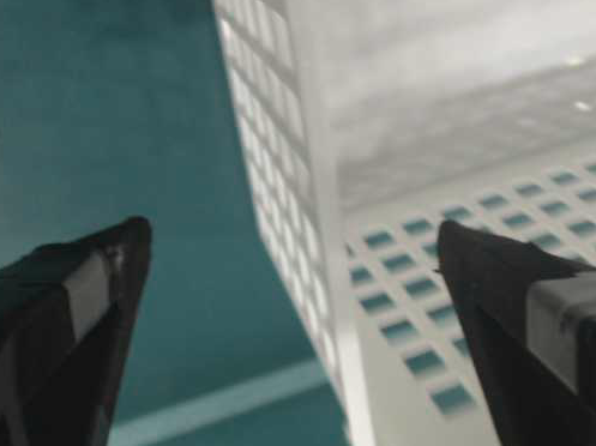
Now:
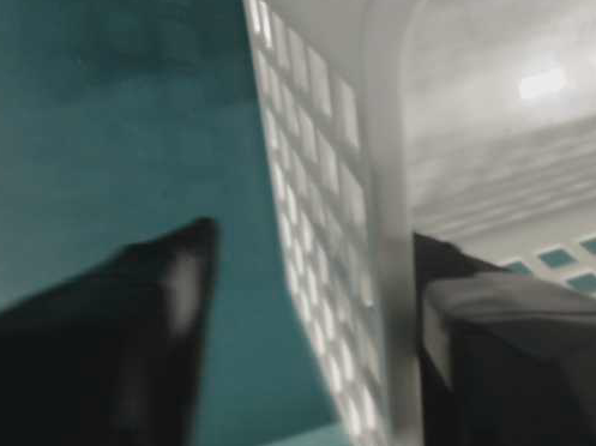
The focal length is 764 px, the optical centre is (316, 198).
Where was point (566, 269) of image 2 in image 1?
[500, 205]
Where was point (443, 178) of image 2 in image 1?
[390, 133]
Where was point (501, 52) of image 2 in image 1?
[433, 20]
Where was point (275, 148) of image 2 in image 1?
[239, 102]
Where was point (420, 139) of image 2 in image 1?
[367, 98]
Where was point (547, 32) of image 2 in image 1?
[471, 3]
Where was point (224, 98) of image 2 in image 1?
[196, 64]
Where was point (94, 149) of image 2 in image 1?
[86, 109]
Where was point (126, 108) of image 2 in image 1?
[113, 73]
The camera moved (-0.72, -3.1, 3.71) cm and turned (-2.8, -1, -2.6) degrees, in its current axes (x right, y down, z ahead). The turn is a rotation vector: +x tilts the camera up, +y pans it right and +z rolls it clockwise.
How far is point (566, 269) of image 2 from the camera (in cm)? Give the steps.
In image 1: (500, 205)
Lens distortion: small
With the camera's turn undone = (500, 205) rotated by (2.8, 1, 2.6) degrees = (515, 176)
Parallax in y = 176 - 269 = -93 px
Pixels from centre = 176 - 198 = -22 px
Depth = (focal length · move down - pixels from centre · move ahead) / parallax = (764 · (-3.1) - (-22) · 3.71) / (-93) = (-2368.4 - (-81.62)) / (-93) = -2286.78 / (-93) = 24.6 cm
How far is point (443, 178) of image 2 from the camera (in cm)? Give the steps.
In image 1: (390, 133)
Lens distortion: small
With the camera's turn undone = (390, 133) rotated by (2.8, 1, 2.6) degrees = (408, 99)
Parallax in y = 99 - 178 = -79 px
Pixels from centre = 99 - 198 = -99 px
Depth = (focal length · move down - pixels from centre · move ahead) / parallax = (764 · (-3.1) - (-99) · 3.71) / (-79) = (-2368.4 - (-367.29)) / (-79) = -2001.11 / (-79) = 25.3 cm
